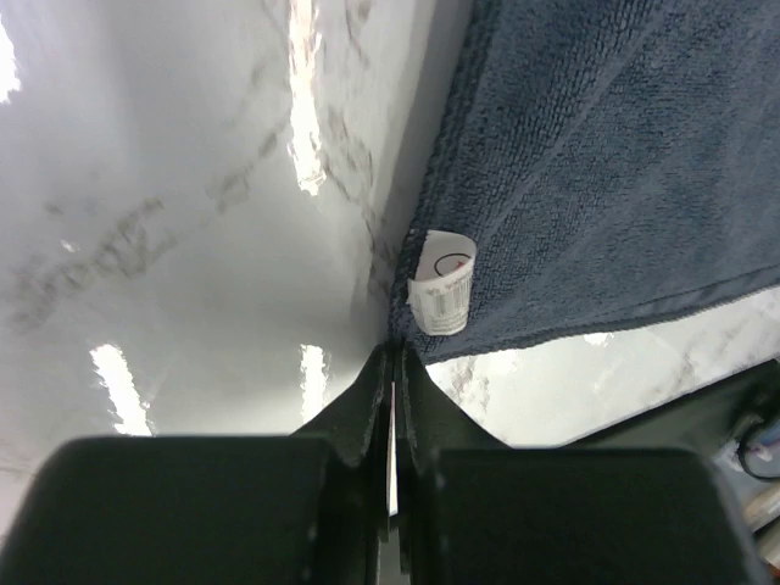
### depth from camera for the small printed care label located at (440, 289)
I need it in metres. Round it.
Approximately 0.12 m

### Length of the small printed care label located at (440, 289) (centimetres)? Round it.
Approximately 3 cm

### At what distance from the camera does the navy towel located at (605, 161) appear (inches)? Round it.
Approximately 5 in

